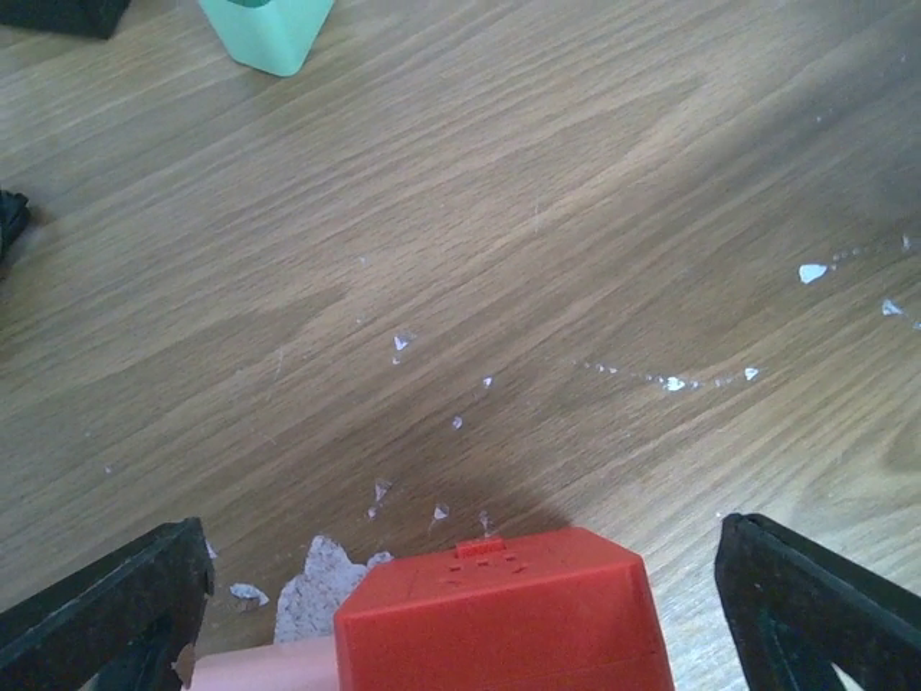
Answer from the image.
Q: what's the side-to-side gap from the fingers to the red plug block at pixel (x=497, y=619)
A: right by 0.006 m
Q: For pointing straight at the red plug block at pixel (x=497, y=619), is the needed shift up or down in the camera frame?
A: down
